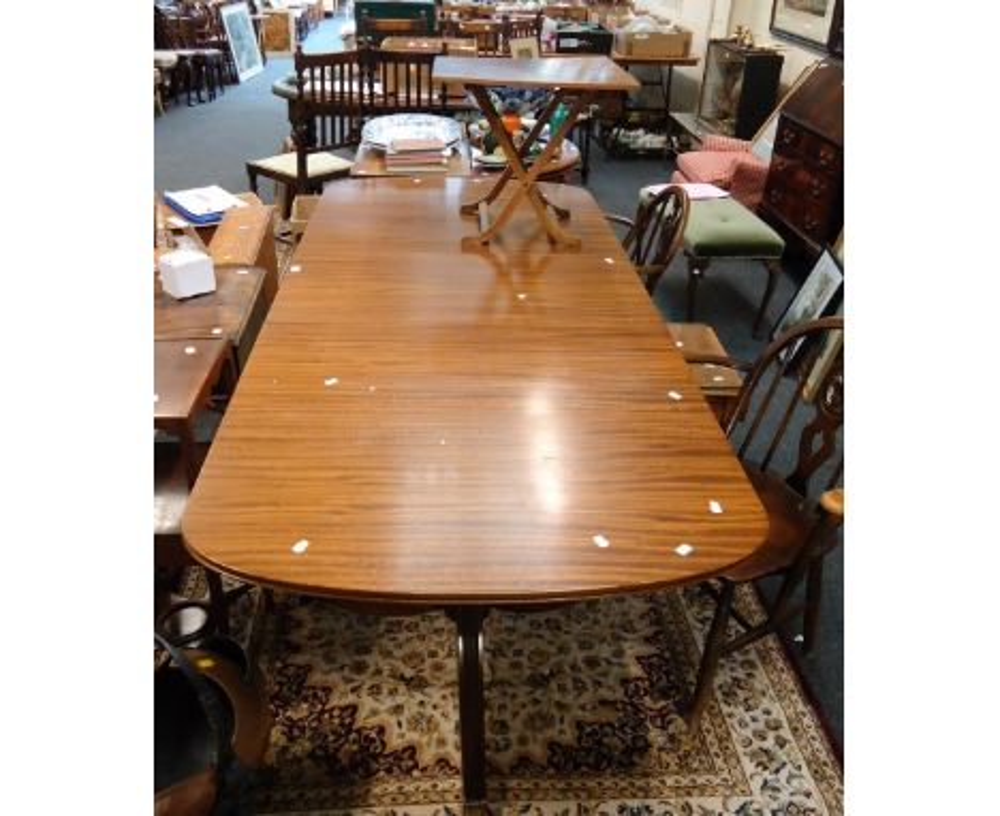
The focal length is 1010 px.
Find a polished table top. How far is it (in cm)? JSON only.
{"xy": [466, 417], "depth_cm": 222.0}
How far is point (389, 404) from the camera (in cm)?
224.4
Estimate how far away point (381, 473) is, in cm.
209.0
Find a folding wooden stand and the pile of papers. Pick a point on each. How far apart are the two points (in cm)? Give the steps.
Folding wooden stand: pixel (565, 92), depth: about 290.6 cm
Pile of papers: pixel (201, 204), depth: about 367.0 cm
Gap in the image plane: about 128.0 cm
Depth gap = 367.0 - 290.6 = 76.4 cm
Straight-line distance = sqrt(gap in the image plane^2 + depth gap^2) = sqrt(128.0^2 + 76.4^2) = 149.1 cm
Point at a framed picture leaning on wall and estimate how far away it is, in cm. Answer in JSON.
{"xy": [813, 295], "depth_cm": 379.3}
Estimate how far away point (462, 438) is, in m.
2.167
